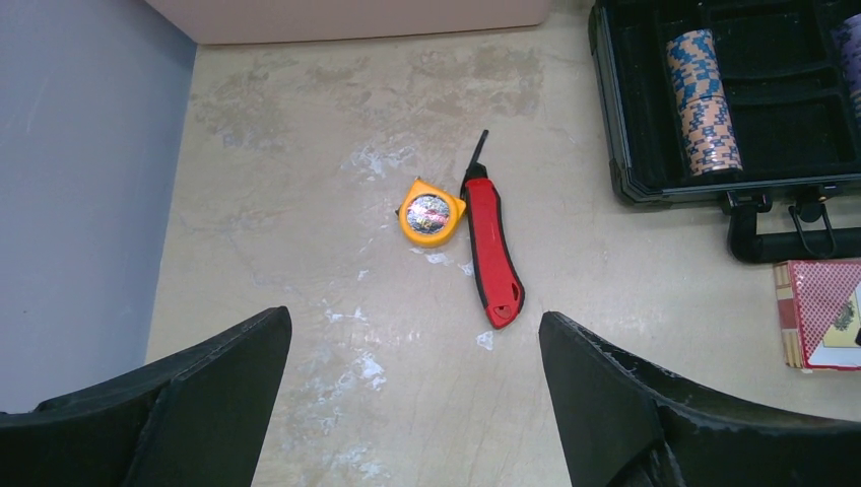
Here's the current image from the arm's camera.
1. how far is the red utility knife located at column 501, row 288 off the gripper centerline, left or right?
right by 7 centimetres
2. Please say distance from gripper finger tip until the yellow tape measure.
27 centimetres
3. Would a 10 centimetres advance of the TCP along its approach vector fall short of the red utility knife?
yes
